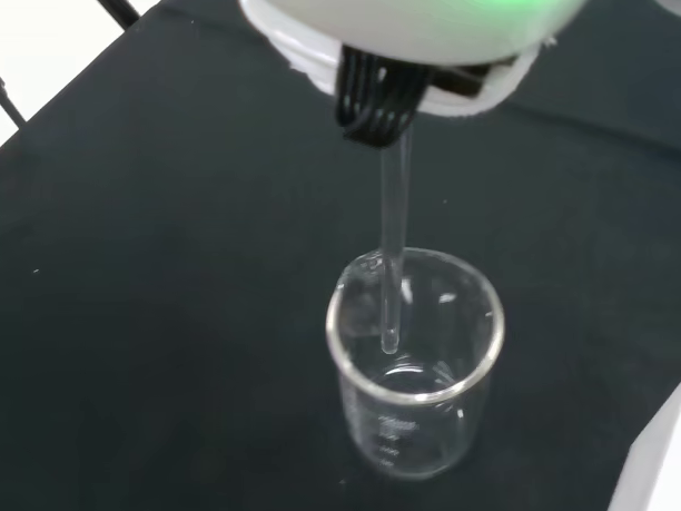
> closer to camera: the spot at (446, 338) or the spot at (642, 100)?
The spot at (446, 338).
> Determine the distance from the spot at (446, 338) to the spot at (642, 100).
258 mm.
> Tell me how far into the scene the spot at (635, 469) sits, measured from the camera.
285 mm.
> Which is further into the scene, the spot at (132, 246) or the spot at (62, 111)?
The spot at (62, 111).
> Along the viewing direction, how far away is the spot at (629, 207)?
408 mm.
> Tell me the distance from the camera to the spot at (149, 392).
360 mm.
> What's the spatial distance between the spot at (629, 207) and the spot at (149, 392)?
295 mm.
